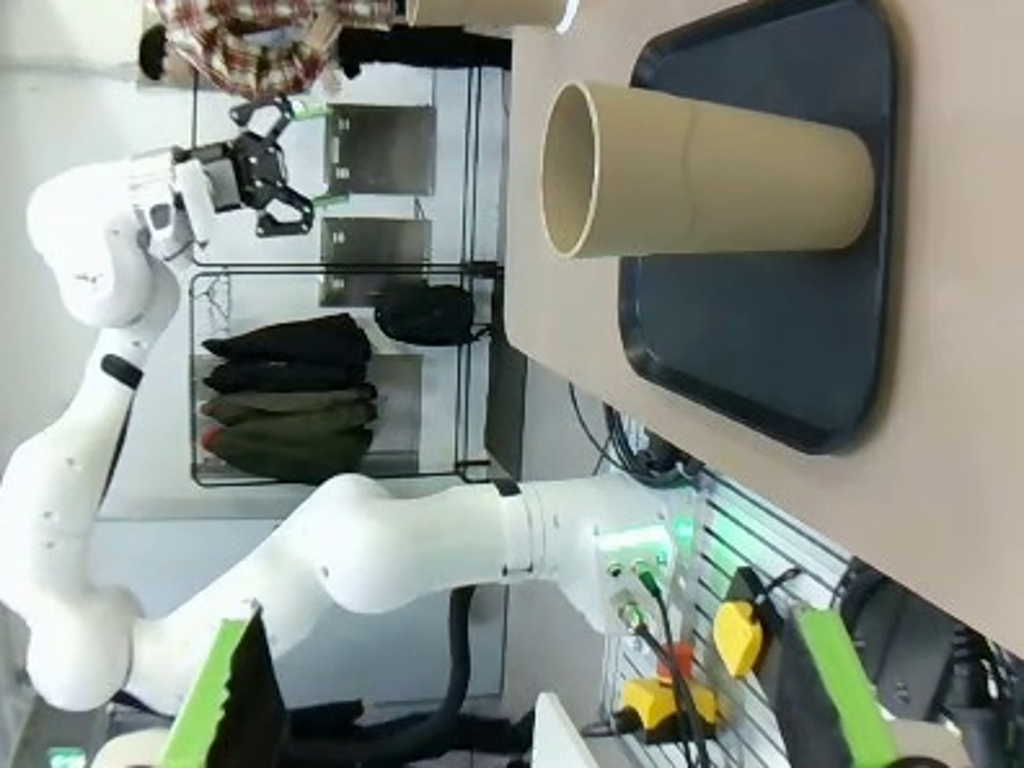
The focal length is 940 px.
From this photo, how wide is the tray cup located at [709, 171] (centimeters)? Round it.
That'd be about 8 centimeters.

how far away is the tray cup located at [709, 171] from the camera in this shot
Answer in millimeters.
418 millimeters, roughly.

